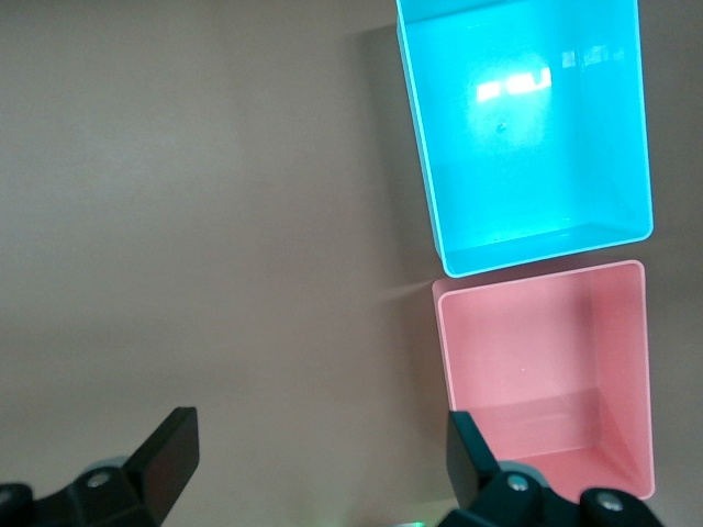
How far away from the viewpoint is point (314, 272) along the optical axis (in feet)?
1.91

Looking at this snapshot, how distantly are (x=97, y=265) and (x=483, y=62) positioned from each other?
580 mm

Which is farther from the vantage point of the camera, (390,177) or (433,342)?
(433,342)

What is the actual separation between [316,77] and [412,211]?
0.21 metres

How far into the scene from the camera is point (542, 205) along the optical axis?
562 mm

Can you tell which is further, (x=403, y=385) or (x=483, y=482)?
(x=403, y=385)

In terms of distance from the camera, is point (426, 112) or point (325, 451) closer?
point (426, 112)

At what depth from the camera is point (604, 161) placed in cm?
51.1

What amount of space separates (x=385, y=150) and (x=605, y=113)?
26.1 cm

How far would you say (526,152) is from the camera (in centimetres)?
54.9

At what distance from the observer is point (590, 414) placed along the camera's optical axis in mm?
618

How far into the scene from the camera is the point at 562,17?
0.52 m

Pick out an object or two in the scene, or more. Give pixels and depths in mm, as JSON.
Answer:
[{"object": "bins", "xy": [538, 373], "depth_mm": 607}]

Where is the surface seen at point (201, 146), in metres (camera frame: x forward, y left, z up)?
(0.553, 0.199, 0.155)

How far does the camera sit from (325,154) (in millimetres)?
553

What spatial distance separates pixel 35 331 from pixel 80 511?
64.5 centimetres

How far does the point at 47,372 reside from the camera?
2.017ft

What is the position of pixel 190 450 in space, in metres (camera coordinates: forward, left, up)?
(0.145, 0.056, -0.064)
